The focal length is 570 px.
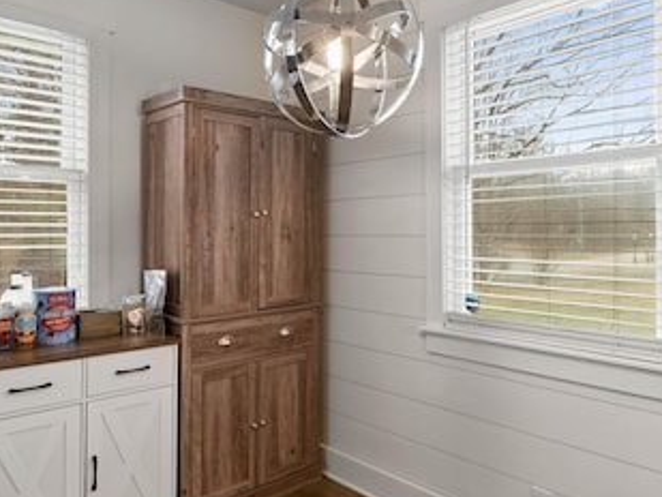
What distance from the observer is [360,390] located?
3205 millimetres

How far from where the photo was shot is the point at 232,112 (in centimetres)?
294

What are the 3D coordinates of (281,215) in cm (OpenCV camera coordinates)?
(-26, -19, 317)

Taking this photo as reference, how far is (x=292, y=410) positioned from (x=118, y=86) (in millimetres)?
1992

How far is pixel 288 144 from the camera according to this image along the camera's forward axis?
3.18 m

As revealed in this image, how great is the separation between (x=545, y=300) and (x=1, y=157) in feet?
8.40

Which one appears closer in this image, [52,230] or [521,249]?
[521,249]

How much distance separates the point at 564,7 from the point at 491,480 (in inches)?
80.3

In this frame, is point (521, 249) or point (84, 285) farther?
point (84, 285)

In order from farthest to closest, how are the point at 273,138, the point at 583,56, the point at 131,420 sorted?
the point at 273,138, the point at 131,420, the point at 583,56

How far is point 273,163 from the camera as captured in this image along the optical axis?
3.12 metres

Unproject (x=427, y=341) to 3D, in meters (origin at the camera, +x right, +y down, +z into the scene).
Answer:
(0.48, 0.45, 2.79)

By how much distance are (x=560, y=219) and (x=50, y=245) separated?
2.42m

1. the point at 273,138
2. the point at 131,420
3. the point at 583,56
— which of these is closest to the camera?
the point at 583,56

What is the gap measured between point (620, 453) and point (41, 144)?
2.90m

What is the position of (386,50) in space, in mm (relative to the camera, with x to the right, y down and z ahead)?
(152, -532, 1503)

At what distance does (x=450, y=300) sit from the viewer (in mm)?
2728

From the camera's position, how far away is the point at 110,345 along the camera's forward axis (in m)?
2.59

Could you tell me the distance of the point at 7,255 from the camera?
280cm

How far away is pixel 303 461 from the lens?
330cm

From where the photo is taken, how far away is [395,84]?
1.55 metres

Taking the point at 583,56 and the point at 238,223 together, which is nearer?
the point at 583,56

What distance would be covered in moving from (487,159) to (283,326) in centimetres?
142
